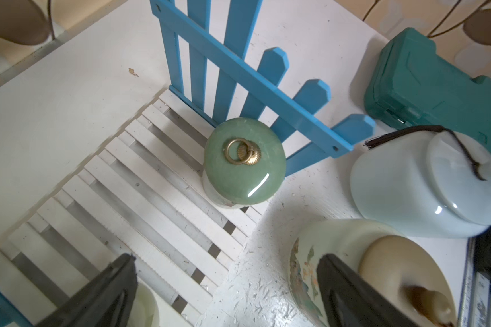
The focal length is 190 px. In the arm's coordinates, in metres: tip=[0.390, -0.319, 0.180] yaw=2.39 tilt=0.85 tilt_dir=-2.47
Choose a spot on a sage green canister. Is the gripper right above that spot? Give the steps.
Sage green canister: at (245, 160)
Where the gripper would land: (208, 245)
Error right in the picture ~ 0.022 m
Error up in the picture ~ 0.067 m
Picture right, in the arm's axes = (cos(yaw), sin(yaw)) = (cos(2.39), sin(2.39)) = (-0.731, 0.683)
Picture up, in the arm's axes = (-sin(yaw), cos(yaw)) = (-0.683, -0.731)
Move = error right * picture right + error up * picture up = 0.022 * (-0.731, 0.683) + 0.067 * (-0.683, -0.731) = (-0.062, -0.034) m
New position = tip + move = (0.390, -0.319) + (-0.062, -0.034) = (0.328, -0.353) m
Length of the move = sqrt((-0.062)**2 + (-0.034)**2) = 0.071 m
Lined up (within 0.02 m)? 0.071 >= 0.02, so no
